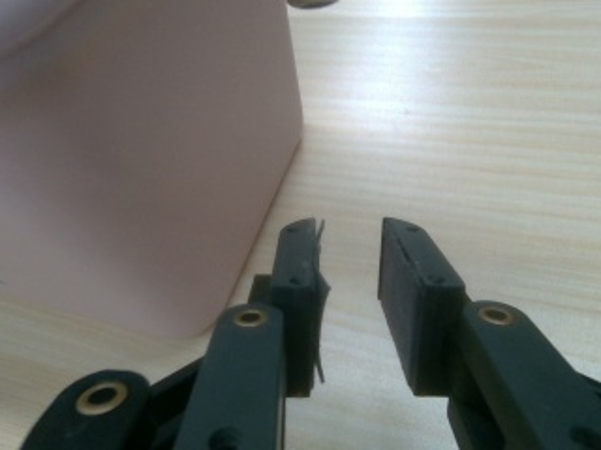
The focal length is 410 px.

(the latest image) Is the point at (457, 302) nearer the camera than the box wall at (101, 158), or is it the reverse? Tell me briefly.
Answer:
The point at (457, 302), I think.
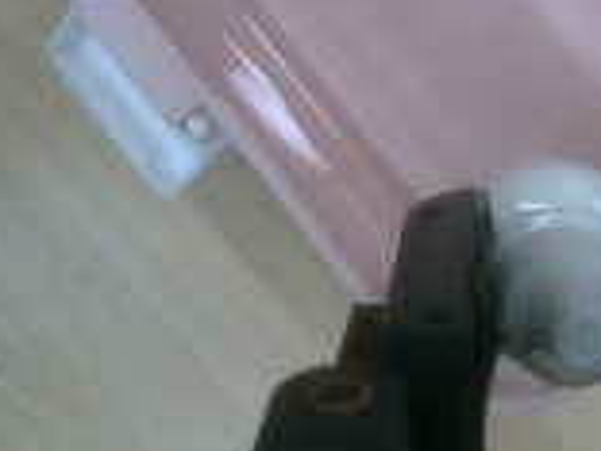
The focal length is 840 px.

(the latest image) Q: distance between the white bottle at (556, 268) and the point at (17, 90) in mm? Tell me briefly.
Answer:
Roughly 269mm in a straight line.
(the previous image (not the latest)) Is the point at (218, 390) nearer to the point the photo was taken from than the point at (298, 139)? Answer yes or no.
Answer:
yes
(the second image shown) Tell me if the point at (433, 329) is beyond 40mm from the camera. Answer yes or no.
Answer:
yes
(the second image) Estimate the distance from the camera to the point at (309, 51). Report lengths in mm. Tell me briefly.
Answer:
292mm from the camera.
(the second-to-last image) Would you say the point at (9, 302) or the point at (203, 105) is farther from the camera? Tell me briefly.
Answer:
Probably the point at (9, 302).
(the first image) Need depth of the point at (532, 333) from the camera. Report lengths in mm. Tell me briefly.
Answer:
63mm from the camera.
